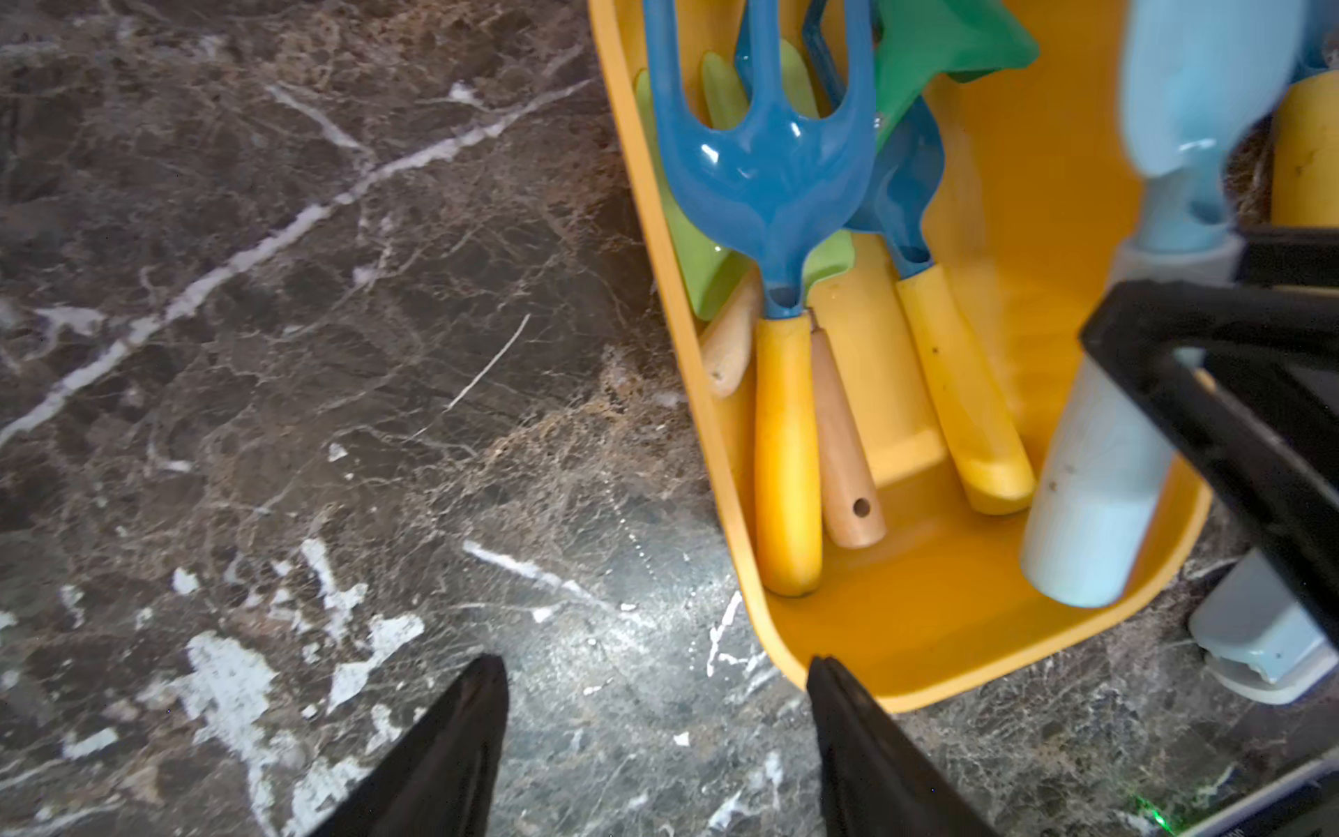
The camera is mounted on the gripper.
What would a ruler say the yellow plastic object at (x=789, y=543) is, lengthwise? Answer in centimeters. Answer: It comes to about 9.5 cm.
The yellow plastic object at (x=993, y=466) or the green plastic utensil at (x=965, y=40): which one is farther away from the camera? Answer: That would be the yellow plastic object.
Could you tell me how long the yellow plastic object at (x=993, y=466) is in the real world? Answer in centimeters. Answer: Roughly 9.5 cm at its longest.
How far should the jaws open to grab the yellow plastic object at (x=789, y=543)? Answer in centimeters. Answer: Looks like 2.2 cm.
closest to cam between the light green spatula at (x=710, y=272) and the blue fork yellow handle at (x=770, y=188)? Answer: Pretty sure it's the blue fork yellow handle.
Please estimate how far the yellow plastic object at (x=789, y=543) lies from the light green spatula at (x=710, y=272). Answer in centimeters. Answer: ~9.6 cm
